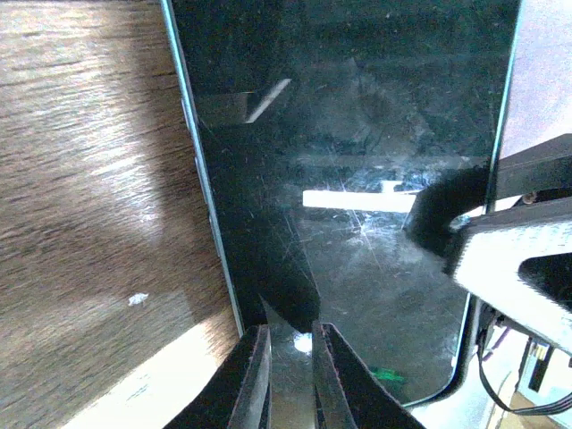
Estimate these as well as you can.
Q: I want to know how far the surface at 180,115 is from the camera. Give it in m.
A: 0.082 m
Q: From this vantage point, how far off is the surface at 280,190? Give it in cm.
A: 8.5 cm
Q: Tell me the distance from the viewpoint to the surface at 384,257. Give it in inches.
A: 4.0 in
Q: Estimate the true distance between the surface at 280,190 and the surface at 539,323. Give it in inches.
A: 3.0 in
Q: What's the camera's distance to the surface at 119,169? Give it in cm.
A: 7.6 cm
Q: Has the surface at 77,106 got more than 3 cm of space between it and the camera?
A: yep
